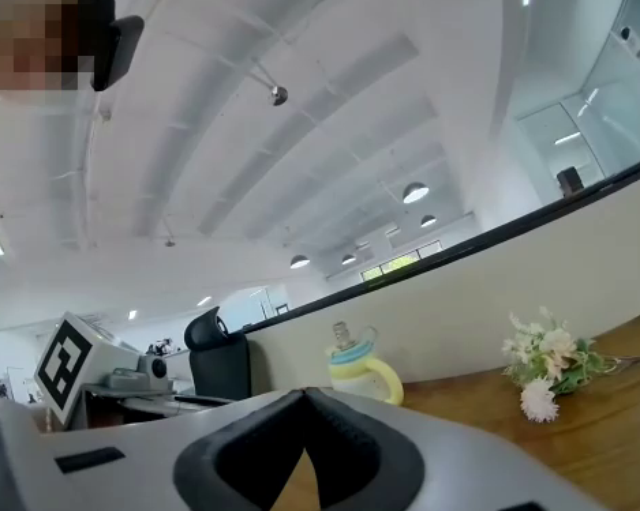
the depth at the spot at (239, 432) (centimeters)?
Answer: Its depth is about 5.1cm.
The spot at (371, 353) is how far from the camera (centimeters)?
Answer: The camera is 37.8cm from the spot at (371, 353).
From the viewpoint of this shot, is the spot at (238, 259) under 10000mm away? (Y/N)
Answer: Y
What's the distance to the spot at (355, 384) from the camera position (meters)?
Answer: I'd estimate 0.345m.
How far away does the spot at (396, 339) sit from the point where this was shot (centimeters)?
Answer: 48.1cm or so.
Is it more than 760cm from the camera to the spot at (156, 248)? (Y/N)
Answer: N
